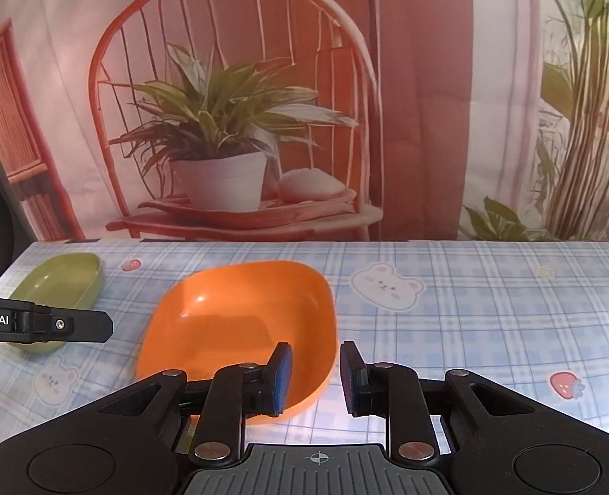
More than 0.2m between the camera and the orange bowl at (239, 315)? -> yep
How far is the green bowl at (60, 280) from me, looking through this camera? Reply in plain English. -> I'd say 0.37m.
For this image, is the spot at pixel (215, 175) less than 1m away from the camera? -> yep
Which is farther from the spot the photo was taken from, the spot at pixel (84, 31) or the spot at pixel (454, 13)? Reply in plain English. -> The spot at pixel (84, 31) is more distant.
